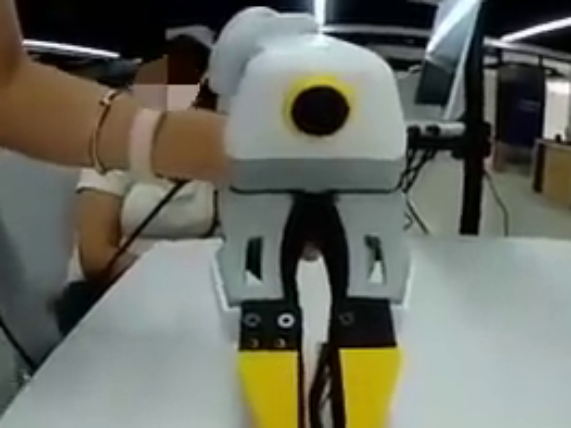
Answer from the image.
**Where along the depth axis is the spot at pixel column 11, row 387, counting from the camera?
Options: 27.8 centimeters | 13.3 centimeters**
27.8 centimeters

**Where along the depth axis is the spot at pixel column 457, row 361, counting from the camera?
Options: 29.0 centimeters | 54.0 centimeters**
29.0 centimeters

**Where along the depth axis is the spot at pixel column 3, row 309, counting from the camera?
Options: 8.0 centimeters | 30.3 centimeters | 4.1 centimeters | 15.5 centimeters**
30.3 centimeters

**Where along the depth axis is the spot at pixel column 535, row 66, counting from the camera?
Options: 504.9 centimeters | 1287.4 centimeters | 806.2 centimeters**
504.9 centimeters

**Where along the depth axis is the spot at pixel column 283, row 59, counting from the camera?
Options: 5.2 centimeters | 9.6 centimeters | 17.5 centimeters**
17.5 centimeters

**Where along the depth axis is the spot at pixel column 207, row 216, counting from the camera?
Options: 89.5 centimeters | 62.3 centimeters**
89.5 centimeters

